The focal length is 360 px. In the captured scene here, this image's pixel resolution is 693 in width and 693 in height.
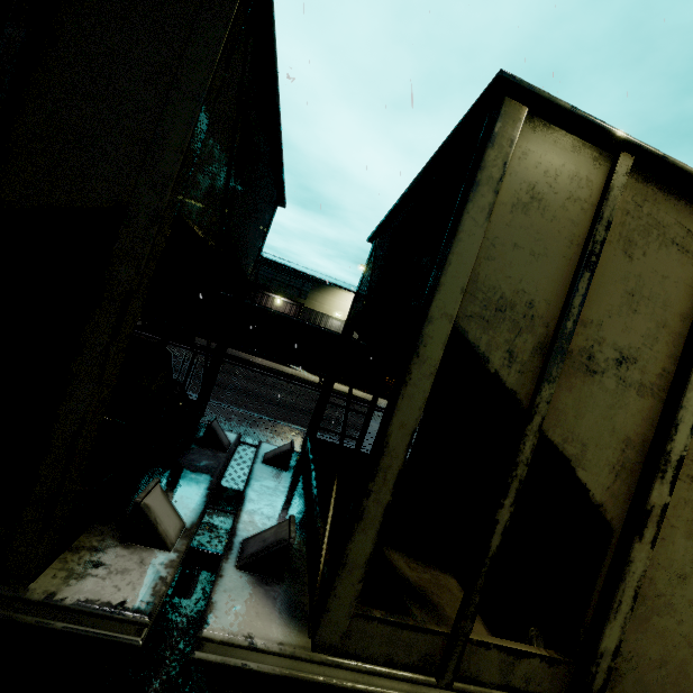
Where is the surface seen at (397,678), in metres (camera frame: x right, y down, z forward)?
(0.25, 1.64, 1.77)

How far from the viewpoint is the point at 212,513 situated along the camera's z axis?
5.69 meters

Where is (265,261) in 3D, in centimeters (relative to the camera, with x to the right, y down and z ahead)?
(-681, -722, 3044)

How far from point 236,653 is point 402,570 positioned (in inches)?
40.7

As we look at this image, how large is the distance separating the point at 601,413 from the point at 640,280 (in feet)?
2.43

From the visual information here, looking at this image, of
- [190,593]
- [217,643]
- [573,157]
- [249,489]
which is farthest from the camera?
[190,593]

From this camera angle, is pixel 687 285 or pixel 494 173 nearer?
pixel 494 173

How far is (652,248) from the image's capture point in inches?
74.6

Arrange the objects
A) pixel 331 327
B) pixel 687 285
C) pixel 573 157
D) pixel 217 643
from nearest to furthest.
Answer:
pixel 217 643, pixel 573 157, pixel 687 285, pixel 331 327

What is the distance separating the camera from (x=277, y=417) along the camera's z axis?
12847mm

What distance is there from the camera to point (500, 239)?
5.81ft

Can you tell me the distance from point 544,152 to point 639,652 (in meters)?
2.76

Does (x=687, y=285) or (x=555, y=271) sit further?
(x=687, y=285)

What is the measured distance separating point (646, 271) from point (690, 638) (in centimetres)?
211

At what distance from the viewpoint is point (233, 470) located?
6.73m

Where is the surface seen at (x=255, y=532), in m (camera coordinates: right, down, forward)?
(-0.63, 1.30, 2.52)

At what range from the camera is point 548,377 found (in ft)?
5.89

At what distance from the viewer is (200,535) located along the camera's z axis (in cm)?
474

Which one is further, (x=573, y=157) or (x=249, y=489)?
(x=249, y=489)

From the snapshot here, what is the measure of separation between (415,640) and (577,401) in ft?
4.82

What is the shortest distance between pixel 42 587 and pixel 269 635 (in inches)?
40.2

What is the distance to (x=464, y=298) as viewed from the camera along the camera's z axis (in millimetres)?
1757

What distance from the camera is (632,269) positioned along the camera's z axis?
6.18 ft
